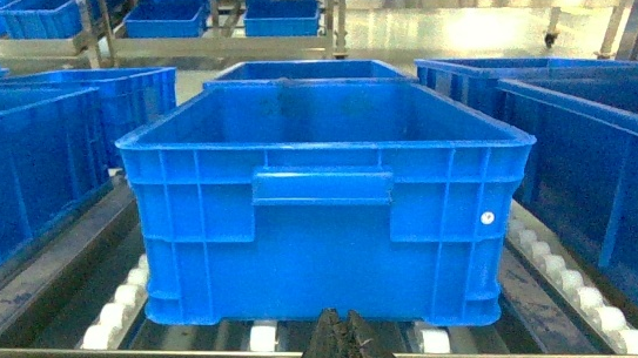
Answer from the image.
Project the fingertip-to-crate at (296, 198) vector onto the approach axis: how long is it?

I'd say 23.3 cm.

